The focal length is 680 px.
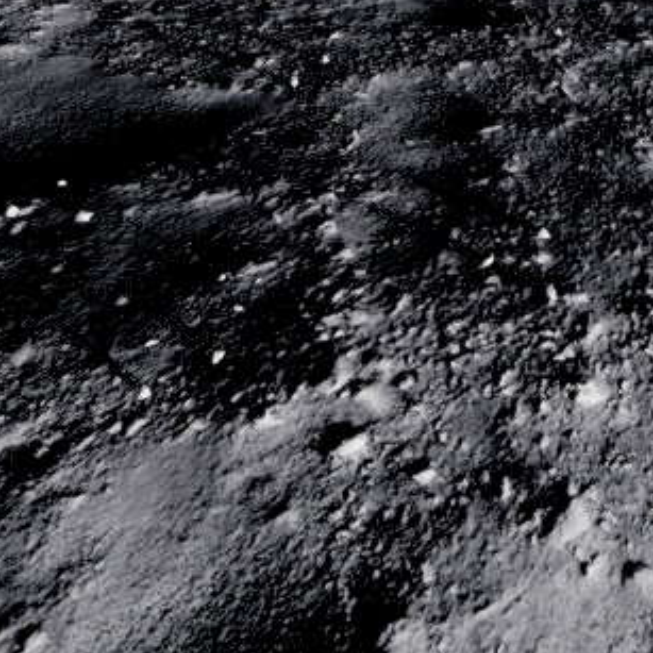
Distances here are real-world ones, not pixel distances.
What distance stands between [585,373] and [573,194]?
891mm

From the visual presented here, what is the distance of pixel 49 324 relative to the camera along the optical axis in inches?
77.9

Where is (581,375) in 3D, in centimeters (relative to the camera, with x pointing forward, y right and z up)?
(187, 71, -13)

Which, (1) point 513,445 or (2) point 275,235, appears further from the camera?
(2) point 275,235

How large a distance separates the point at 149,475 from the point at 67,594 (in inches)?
10.6

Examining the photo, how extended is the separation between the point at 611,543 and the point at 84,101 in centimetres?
255

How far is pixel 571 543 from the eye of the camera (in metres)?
1.58

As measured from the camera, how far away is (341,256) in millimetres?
2196

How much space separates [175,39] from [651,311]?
104 inches

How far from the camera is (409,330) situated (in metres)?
1.97

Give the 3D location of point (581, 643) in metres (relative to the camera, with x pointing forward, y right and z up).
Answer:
(1.46, 0.52, -0.62)

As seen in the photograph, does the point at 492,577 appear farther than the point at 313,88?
No

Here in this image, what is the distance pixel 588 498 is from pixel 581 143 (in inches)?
66.1

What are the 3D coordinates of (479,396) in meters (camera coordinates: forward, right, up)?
(1.83, 0.41, -0.17)

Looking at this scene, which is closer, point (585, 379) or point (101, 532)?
point (101, 532)

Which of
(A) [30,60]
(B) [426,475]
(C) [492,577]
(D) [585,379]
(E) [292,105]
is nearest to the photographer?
(C) [492,577]

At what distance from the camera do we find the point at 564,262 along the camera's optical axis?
2.19 m

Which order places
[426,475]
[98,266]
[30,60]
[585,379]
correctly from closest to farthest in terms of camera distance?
[426,475] → [585,379] → [98,266] → [30,60]

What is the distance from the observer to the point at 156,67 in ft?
10.3

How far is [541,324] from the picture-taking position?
6.54 feet

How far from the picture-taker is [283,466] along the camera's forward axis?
170 cm

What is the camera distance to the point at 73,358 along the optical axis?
74.9 inches

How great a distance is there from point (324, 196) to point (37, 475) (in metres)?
1.25
